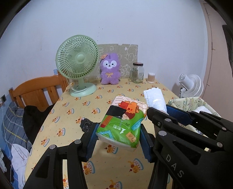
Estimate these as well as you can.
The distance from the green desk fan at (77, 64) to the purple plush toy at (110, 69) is 257 mm.
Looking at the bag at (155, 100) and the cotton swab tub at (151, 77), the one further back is the cotton swab tub.
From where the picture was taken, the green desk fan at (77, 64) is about 338 mm away.
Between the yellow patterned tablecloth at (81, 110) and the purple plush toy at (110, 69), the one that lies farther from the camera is the purple plush toy.
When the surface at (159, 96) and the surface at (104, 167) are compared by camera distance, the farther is the surface at (104, 167).
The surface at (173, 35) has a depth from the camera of 524 mm.
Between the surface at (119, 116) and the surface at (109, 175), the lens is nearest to the surface at (119, 116).
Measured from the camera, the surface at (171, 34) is 524 mm away.
